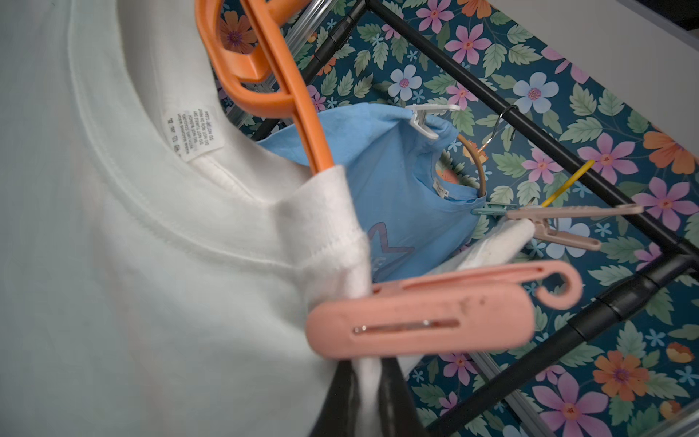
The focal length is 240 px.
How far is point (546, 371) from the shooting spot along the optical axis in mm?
508

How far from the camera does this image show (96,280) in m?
0.109

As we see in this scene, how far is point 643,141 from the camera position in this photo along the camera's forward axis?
1.522 feet

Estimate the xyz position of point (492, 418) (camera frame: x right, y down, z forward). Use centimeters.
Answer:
(28.4, 41.8, 53.4)

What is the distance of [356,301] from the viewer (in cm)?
7.3

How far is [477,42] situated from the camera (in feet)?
1.868

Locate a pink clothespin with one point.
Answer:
(420, 329)

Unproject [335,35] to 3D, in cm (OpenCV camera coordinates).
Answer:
(-4.8, -30.4, 44.9)

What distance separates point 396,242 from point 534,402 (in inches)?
17.99

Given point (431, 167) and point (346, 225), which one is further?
point (431, 167)

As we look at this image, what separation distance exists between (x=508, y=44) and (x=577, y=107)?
195 mm

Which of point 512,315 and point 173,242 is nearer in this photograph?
point 512,315

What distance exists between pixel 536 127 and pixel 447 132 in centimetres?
12.8

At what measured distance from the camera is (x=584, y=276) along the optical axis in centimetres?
48.7

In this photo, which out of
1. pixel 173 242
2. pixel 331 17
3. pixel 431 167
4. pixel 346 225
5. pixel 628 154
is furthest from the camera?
pixel 331 17

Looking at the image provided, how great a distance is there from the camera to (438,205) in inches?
15.01

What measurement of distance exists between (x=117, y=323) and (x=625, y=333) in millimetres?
738

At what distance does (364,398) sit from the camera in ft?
0.221
